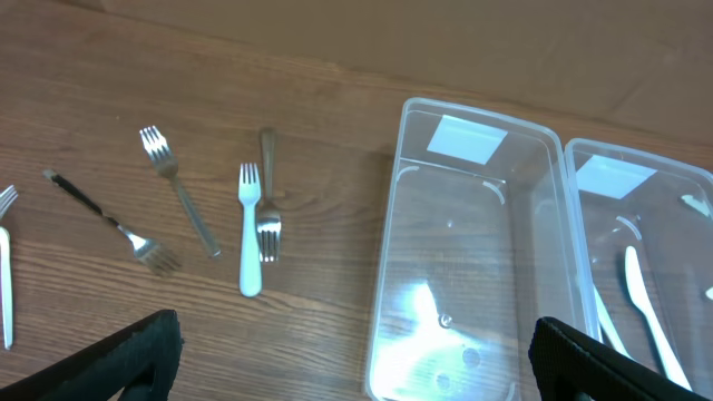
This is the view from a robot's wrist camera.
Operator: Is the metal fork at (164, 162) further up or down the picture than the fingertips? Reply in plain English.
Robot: The metal fork at (164, 162) is further up in the picture.
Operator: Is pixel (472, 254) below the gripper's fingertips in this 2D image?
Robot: No.
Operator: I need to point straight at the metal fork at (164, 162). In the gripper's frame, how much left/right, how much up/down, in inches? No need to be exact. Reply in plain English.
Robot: The sideways and vertical offset from the gripper's axis to the metal fork at (164, 162) is 9 inches left and 3 inches down.
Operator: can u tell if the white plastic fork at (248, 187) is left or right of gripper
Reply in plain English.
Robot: Horizontally, the white plastic fork at (248, 187) is offset from the gripper to the left.
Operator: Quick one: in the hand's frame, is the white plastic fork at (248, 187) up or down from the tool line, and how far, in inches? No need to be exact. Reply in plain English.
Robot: The gripper's vertical error to the white plastic fork at (248, 187), expressed in its own frame, is 4 inches down.
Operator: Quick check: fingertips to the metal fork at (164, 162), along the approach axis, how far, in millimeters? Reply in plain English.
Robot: The forward offset of the metal fork at (164, 162) from the gripper's fingertips along the approach axis is 336 millimeters.
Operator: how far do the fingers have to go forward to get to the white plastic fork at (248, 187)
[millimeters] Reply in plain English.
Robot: Ignoring sideways offset, the white plastic fork at (248, 187) is ahead of the fingertips along the gripper's axis by 320 millimeters.
